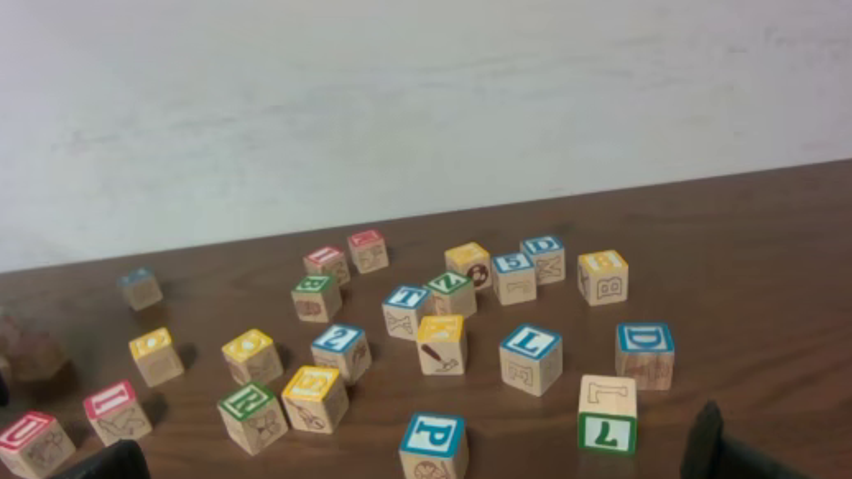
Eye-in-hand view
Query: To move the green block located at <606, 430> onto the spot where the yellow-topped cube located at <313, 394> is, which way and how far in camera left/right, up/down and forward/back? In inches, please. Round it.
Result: Left 7 inches; up 0 inches; forward 2 inches
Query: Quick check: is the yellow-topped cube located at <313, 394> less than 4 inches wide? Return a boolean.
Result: True
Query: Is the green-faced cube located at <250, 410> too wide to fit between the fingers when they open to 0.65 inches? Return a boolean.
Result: True
